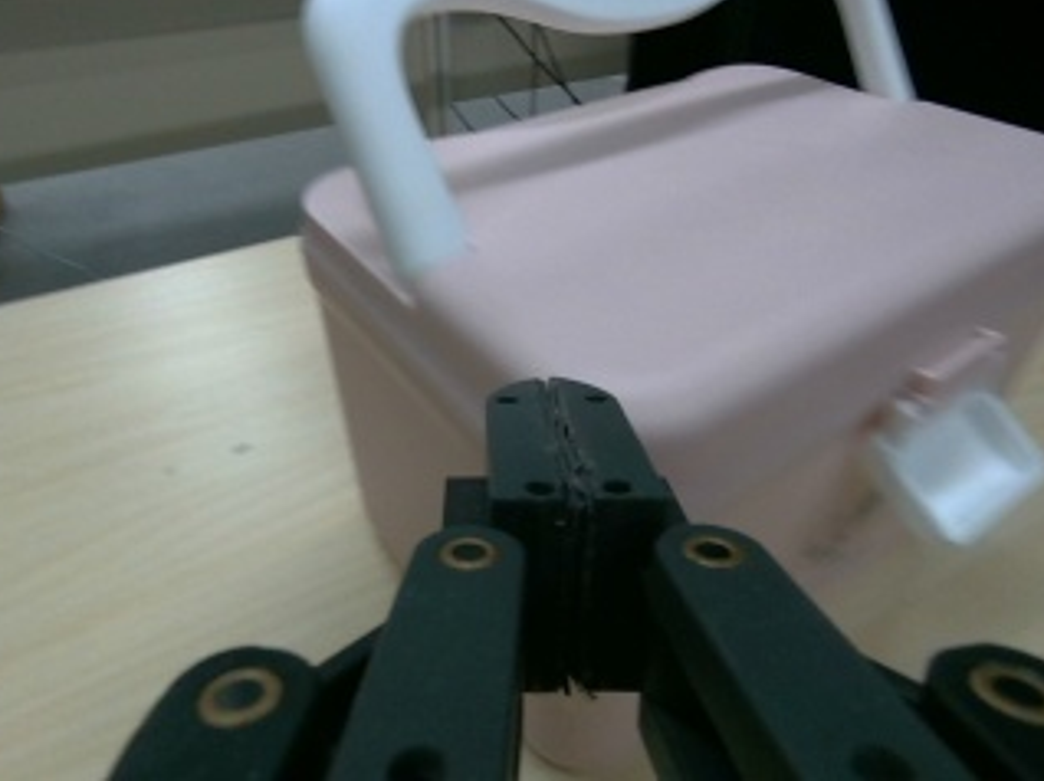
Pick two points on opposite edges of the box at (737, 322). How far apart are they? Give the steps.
Real size ≈ 22.3 cm
Endpoints: (322, 296), (1033, 342)
Apparent size = √((1033 − 322)² + (342 − 296)²) = 712 px
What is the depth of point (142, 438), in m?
0.346
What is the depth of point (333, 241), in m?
0.192
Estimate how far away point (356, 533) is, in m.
0.299
